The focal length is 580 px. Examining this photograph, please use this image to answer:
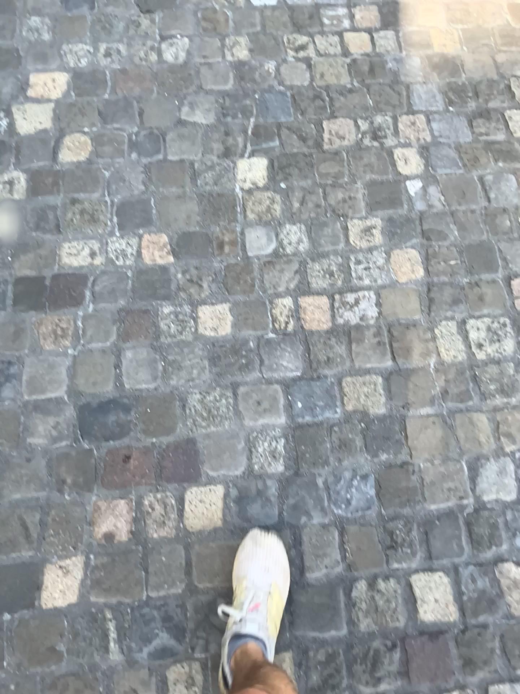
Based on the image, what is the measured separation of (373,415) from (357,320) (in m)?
0.23

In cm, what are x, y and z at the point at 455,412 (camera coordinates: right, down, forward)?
(44, 15, 130)

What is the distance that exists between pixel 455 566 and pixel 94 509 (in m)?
0.75

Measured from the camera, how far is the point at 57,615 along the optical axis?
1105 mm

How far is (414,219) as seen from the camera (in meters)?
1.48

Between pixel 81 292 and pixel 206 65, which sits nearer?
pixel 81 292

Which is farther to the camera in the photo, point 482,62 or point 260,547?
point 482,62

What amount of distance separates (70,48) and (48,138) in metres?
0.30

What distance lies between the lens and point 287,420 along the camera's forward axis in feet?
4.17

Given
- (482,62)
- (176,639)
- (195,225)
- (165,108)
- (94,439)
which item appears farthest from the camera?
(482,62)

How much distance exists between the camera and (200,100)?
1.57 m

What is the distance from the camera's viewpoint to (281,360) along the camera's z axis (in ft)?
4.33

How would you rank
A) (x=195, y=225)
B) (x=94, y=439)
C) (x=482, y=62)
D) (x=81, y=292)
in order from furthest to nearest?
(x=482, y=62) > (x=195, y=225) > (x=81, y=292) > (x=94, y=439)

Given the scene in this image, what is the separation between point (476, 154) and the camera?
61.3 inches

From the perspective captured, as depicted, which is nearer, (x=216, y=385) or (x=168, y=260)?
(x=216, y=385)

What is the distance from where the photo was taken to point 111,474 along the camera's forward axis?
47.6 inches

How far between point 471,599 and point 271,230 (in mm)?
936

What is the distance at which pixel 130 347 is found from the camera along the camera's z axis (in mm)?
1312

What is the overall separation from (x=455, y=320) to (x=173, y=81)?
3.26 feet

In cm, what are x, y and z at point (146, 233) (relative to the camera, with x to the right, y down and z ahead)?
(-28, -28, 142)

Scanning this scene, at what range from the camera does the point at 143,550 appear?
45.6 inches

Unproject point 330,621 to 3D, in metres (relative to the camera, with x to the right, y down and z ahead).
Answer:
(0.14, 0.54, 1.13)

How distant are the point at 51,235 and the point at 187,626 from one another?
932 millimetres
